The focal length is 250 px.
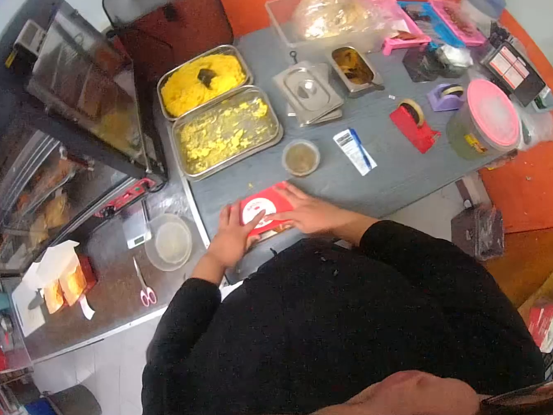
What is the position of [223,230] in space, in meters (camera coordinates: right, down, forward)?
(-0.123, 0.053, 0.576)

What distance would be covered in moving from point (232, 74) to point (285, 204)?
45.2 centimetres

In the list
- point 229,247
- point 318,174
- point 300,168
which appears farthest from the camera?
point 318,174

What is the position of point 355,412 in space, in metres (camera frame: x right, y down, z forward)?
(0.027, 0.082, 0.073)

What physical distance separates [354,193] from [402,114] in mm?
280

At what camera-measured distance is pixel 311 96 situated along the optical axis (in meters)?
0.61

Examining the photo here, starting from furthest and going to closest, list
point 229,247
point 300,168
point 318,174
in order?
point 318,174 → point 300,168 → point 229,247

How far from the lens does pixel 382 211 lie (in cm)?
67.5

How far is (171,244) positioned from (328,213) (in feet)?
1.49

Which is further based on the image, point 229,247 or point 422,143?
point 422,143

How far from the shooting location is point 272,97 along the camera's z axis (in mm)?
688

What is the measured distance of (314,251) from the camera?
1.450ft

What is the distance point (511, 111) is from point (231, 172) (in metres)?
0.89

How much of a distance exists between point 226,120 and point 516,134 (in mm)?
909

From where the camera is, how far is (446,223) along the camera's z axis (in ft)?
4.53

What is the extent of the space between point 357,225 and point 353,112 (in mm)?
374

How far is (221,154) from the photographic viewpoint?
2.343ft

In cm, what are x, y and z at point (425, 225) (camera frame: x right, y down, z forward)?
(91.3, 10.9, 137.3)

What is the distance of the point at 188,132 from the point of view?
0.73 m

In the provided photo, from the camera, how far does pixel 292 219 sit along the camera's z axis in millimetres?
581

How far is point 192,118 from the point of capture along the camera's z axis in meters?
0.71

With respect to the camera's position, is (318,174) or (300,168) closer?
(300,168)
